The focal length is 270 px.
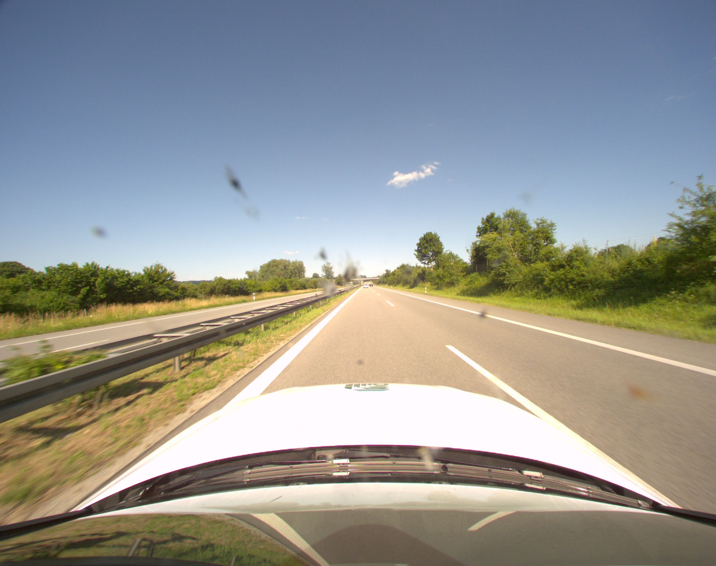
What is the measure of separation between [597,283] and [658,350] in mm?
10849

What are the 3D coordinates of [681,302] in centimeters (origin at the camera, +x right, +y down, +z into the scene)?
(1218, 78, 1025)

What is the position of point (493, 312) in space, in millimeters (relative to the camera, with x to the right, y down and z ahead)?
(6577, 1532, 13510)

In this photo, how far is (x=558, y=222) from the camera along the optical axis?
26.0 meters

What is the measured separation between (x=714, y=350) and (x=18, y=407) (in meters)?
11.1

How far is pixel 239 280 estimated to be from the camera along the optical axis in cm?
5058

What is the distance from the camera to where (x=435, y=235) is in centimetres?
5355

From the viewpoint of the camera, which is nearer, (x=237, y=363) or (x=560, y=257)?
(x=237, y=363)

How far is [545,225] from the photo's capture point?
84.8 feet

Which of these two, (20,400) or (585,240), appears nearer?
(20,400)

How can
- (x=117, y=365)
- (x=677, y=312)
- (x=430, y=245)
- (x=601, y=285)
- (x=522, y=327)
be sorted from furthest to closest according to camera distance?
(x=430, y=245) > (x=601, y=285) > (x=677, y=312) > (x=522, y=327) > (x=117, y=365)

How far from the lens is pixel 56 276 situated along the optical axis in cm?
2298

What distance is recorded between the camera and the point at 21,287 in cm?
2118

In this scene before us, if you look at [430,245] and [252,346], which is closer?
[252,346]

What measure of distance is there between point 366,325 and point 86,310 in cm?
2883

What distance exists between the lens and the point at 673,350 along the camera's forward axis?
574cm

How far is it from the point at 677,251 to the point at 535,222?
58.4ft

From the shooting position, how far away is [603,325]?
917cm

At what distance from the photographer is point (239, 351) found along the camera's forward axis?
5.93 m

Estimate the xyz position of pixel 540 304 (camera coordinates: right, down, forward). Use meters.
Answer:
(11.25, 1.44, 17.01)

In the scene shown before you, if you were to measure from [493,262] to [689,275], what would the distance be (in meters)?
13.8

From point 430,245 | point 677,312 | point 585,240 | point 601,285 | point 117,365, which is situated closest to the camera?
point 117,365

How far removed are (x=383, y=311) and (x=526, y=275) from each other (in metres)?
14.8
